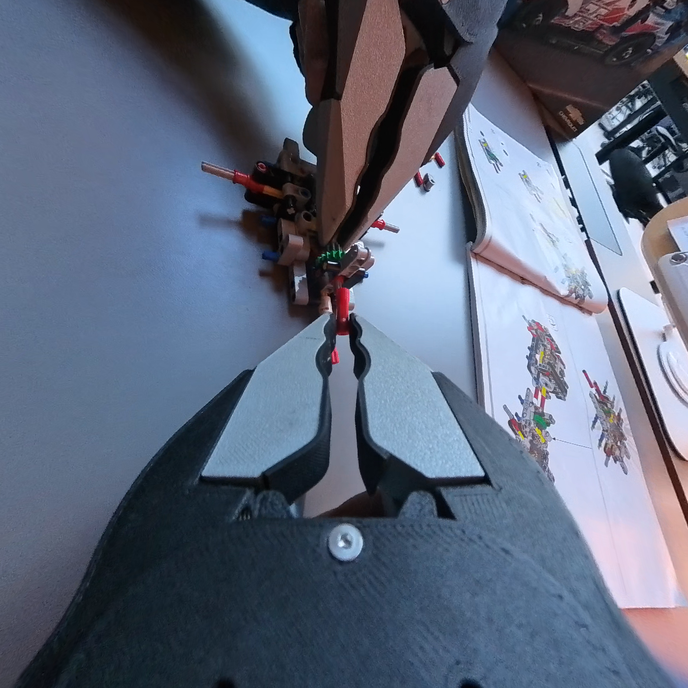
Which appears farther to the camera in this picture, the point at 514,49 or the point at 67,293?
the point at 514,49

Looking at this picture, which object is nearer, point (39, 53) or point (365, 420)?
point (365, 420)

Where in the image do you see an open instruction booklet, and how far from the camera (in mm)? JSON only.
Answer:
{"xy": [539, 334], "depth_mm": 267}

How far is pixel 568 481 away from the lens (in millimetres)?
218

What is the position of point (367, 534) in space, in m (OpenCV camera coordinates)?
(0.004, 0.034, 0.051)

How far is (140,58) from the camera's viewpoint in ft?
0.592

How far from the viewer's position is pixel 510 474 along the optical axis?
0.065 meters

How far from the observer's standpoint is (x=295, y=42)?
0.188 metres

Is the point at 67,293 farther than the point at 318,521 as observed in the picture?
Yes

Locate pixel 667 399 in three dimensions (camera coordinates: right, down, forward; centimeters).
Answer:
(38.4, 6.6, 34.3)

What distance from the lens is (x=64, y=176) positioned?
139 millimetres

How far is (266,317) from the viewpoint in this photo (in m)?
0.160

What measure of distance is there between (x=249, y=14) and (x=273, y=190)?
211 mm

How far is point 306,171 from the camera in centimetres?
16.9

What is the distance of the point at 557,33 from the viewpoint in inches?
18.77

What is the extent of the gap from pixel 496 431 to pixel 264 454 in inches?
2.33

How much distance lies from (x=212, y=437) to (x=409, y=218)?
23.5 cm

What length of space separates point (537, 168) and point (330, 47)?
420mm
